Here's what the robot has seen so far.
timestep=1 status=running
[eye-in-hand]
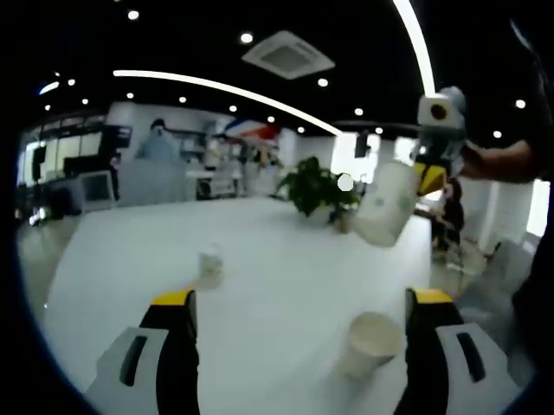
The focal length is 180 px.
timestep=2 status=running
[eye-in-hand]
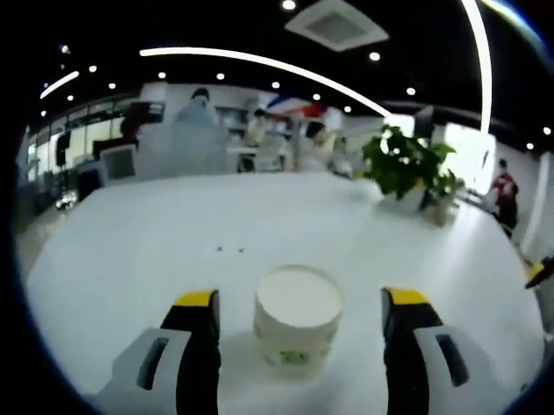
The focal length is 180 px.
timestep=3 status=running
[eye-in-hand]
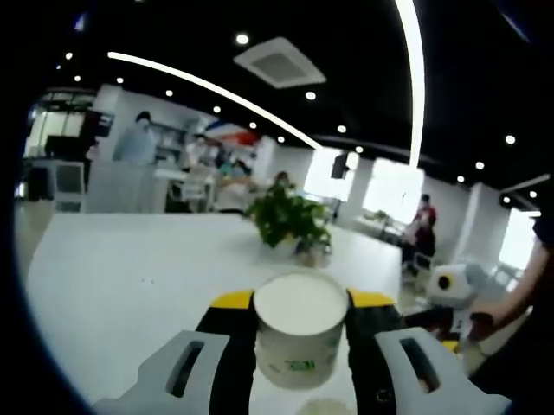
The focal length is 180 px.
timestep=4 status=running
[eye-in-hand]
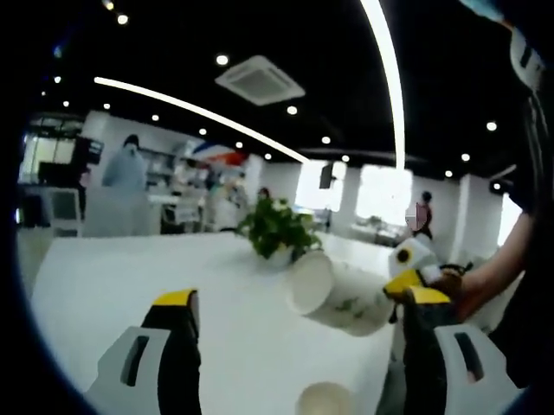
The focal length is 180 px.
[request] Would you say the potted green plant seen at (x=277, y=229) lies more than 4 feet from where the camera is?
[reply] no
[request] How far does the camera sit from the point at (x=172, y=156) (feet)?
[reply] 13.1
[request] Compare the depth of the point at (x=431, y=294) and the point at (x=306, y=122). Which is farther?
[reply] point at (x=306, y=122)
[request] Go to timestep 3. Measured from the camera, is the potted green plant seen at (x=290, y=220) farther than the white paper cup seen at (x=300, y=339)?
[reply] yes
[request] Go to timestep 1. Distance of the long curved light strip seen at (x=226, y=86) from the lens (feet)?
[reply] 9.3
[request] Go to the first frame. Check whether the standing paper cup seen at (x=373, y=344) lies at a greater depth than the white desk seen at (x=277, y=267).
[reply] no
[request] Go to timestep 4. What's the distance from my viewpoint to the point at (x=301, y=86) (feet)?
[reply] 6.2
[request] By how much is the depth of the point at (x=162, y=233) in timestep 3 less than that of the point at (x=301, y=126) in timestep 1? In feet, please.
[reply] 18.5
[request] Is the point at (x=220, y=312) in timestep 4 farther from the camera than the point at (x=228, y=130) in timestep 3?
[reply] no
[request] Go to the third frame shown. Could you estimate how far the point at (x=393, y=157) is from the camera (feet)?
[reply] 15.5
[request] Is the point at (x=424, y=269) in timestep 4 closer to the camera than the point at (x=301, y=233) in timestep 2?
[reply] yes
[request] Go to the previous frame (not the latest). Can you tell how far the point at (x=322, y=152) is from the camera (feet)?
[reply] 18.5
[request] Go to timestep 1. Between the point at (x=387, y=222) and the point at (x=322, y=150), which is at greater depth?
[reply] point at (x=322, y=150)
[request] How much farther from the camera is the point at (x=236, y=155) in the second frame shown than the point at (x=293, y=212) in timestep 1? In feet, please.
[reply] 4.5
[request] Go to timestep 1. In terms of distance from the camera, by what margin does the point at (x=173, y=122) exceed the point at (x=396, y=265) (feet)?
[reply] 10.0
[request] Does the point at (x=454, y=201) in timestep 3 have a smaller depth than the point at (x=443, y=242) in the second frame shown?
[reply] no
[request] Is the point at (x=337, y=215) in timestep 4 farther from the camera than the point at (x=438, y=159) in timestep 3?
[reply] yes
